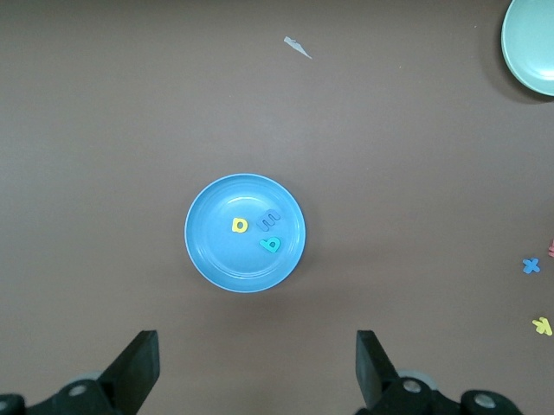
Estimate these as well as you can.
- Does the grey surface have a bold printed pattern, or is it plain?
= The grey surface is plain, without a bold printed pattern.
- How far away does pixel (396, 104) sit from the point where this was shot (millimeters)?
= 560
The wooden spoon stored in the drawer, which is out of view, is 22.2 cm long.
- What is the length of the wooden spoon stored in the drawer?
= The wooden spoon stored in the drawer is 22.2 cm long.
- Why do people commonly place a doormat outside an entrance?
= People commonly use a doormat so that dirt and moisture can be wiped from shoes before entering.
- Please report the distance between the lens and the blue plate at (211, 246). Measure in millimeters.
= 569
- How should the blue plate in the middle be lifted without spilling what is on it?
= It should be gripped securely by the rim and kept level while it is raised slowly.
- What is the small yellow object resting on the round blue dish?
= It is a small yellow letter shaped like a D.
